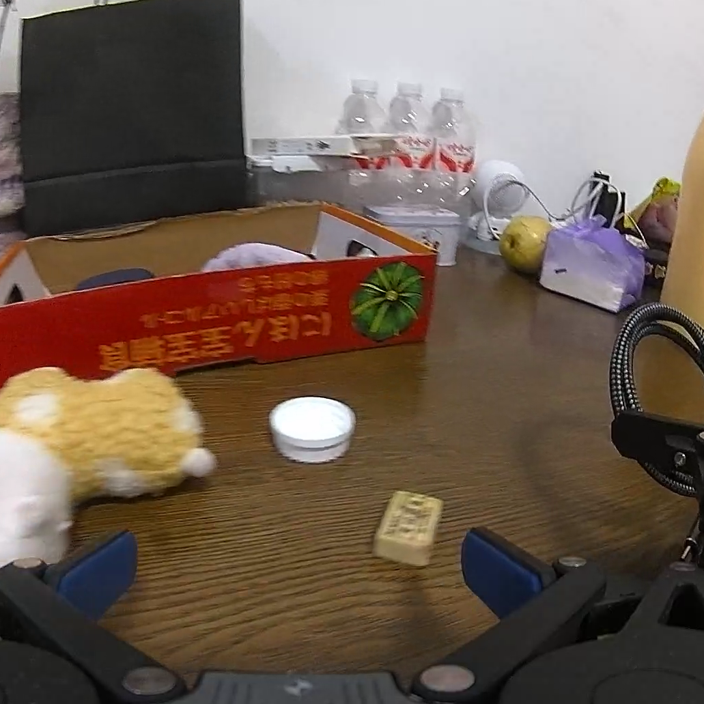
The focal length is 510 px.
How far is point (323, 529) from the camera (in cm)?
21.4
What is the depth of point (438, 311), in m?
0.436
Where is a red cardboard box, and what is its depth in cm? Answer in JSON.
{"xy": [27, 316], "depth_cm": 26.9}
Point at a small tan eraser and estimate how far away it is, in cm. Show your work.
Pixel: (406, 532)
Opposite edges: (381, 521), (435, 534)
Size in the image = sqrt((435 - 381)^2 + (534 - 521)^2) = 56 px
Actual size ≈ 2.2 cm
Depth = focal length * actual size / size in the image = 510 * 2.2 / 56 = 20.0 cm
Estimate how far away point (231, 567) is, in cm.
19.5
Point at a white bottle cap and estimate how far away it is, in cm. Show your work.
Pixel: (311, 430)
Opposite edges: (271, 429), (353, 429)
Size in the image = 353 - 271 = 82 px
Actual size ≈ 4.0 cm
Depth = focal length * actual size / size in the image = 510 * 4.0 / 82 = 24.9 cm
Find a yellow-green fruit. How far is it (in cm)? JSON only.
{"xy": [524, 236], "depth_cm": 52.6}
